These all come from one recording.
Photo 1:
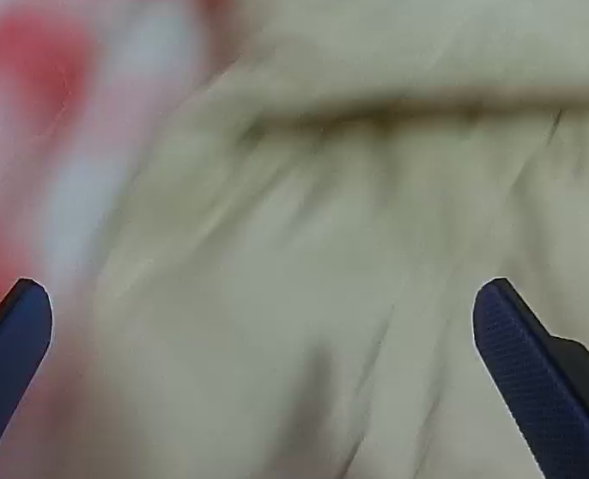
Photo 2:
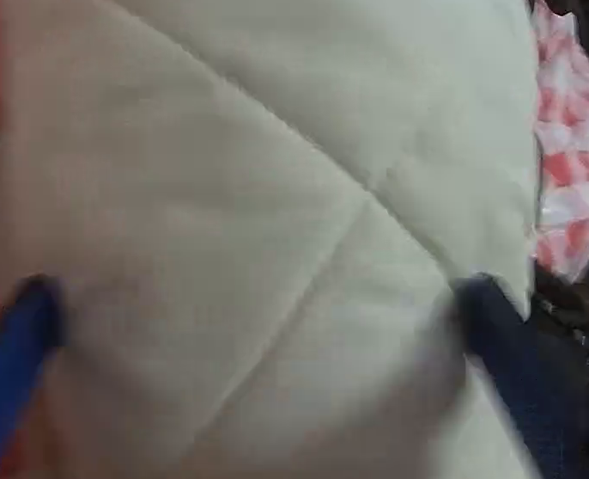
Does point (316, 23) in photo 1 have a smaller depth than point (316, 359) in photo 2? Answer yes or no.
No.
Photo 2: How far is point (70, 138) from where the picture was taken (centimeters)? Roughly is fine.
12 cm.
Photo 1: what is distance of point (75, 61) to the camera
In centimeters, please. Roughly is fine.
20 cm.
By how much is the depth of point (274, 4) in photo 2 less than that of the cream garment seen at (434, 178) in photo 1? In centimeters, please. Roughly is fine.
9 cm.
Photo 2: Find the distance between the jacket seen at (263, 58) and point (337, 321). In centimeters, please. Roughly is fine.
6 cm.
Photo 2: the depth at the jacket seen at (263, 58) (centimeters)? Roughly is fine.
11 cm.
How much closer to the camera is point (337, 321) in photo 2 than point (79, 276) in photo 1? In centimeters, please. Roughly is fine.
6 cm.
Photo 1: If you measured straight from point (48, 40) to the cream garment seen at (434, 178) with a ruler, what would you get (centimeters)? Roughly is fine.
16 cm.
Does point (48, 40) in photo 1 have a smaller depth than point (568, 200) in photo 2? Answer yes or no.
Yes.
